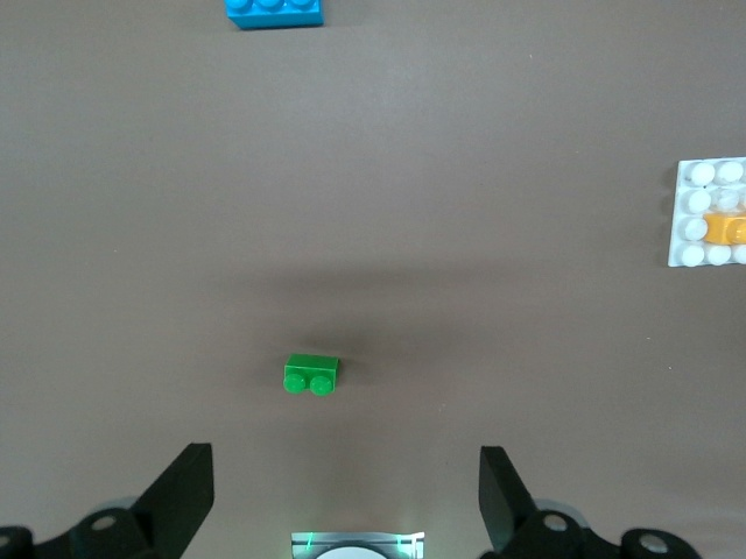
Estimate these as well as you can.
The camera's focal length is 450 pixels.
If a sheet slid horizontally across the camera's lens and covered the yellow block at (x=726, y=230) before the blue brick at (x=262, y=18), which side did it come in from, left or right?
right
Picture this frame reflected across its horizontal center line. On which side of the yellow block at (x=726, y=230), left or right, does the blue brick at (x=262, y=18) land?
left
